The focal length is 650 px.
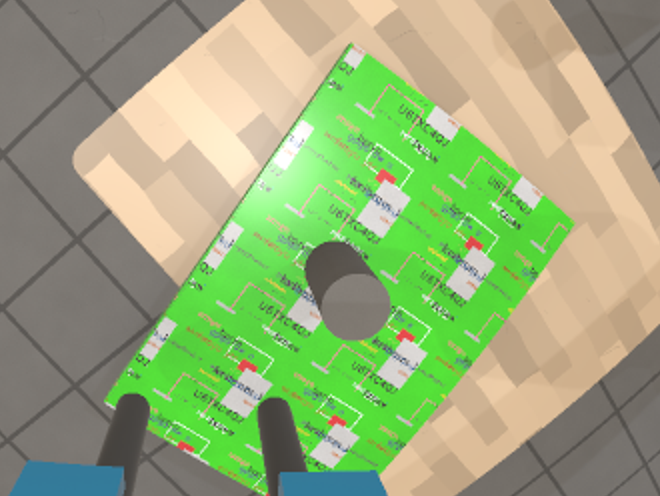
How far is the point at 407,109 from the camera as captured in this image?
0.300 m

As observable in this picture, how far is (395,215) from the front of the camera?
31.1 cm

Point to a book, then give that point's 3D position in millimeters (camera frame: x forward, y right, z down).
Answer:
[411, 231], at (314, 40, -8)

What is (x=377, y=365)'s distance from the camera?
32.8 cm

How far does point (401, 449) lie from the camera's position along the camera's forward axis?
13.47 inches

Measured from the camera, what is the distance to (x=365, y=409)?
33.3 centimetres

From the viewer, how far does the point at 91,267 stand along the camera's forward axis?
12.04 inches

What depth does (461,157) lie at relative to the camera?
0.309m

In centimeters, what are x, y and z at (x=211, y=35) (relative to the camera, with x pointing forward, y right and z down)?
(28.9, -5.4, -10.0)

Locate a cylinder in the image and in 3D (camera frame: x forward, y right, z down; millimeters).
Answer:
[347, 291], at (254, 7, 17)

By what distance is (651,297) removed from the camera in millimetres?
359
